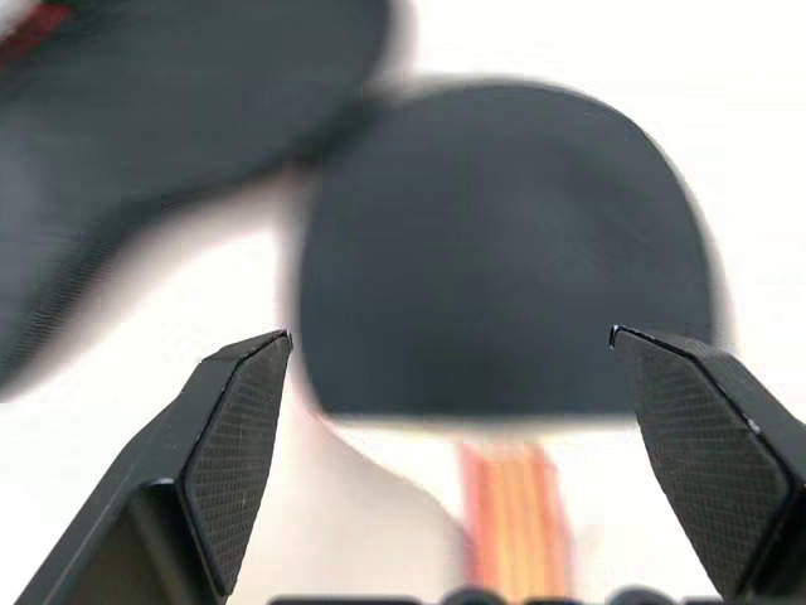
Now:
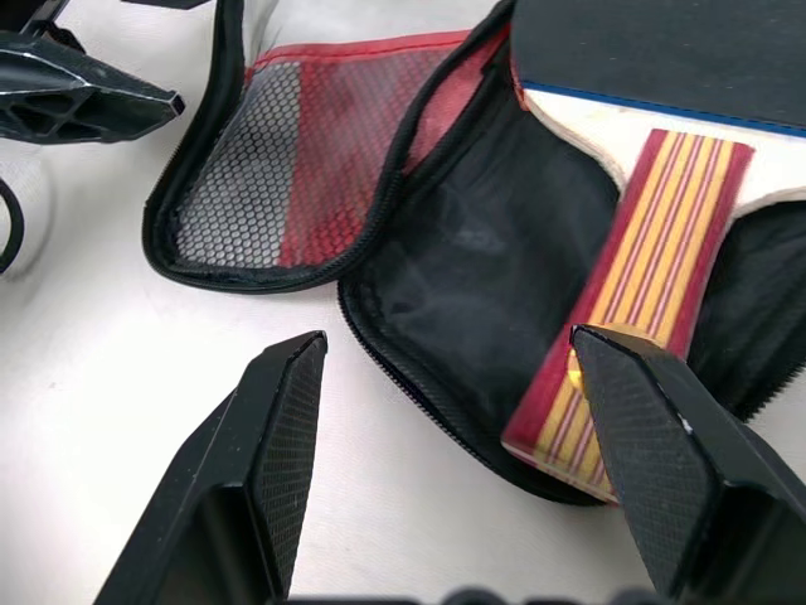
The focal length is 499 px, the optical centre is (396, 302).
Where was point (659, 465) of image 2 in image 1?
on the gripper
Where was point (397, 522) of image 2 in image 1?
out of view
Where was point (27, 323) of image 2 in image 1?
out of view
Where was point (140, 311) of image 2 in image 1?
out of view
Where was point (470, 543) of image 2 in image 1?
out of view
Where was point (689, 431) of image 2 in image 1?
on the gripper
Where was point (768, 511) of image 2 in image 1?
on the gripper
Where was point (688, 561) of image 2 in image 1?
on the gripper
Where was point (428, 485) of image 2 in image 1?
out of view
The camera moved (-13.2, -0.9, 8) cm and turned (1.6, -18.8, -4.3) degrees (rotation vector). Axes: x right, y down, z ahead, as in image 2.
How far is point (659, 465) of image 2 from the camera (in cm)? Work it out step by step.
Match in image 1: it moves with the camera, so can't triangulate
Depth by eye ~ 7.1 cm
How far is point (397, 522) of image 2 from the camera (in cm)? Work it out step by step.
Match in image 1: out of view, so can't triangulate
Depth by eye ~ 13.6 cm
